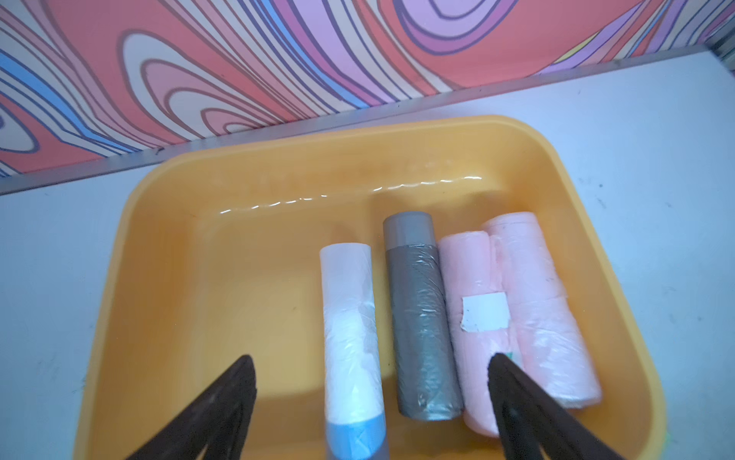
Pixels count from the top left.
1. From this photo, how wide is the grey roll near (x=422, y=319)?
Maybe 4.3cm.
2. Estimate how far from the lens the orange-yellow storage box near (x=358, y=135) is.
Close to 21.9cm.
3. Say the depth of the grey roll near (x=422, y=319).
Roughly 20.1cm from the viewpoint.
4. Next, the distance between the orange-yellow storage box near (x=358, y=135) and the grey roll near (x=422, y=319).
About 15.1cm, straight-line.
